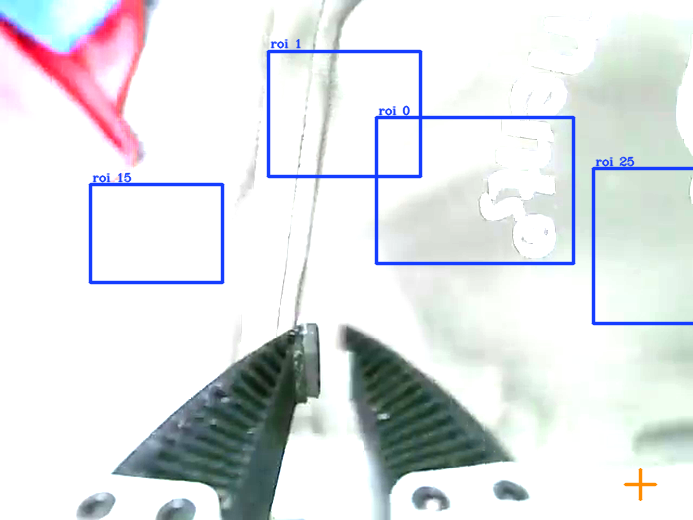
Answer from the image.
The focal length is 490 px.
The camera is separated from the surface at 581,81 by 13.8 centimeters.
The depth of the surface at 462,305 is 16.5 centimeters.
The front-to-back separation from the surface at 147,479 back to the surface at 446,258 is 8.1 centimeters.
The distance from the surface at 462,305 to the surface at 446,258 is 1.8 centimeters.
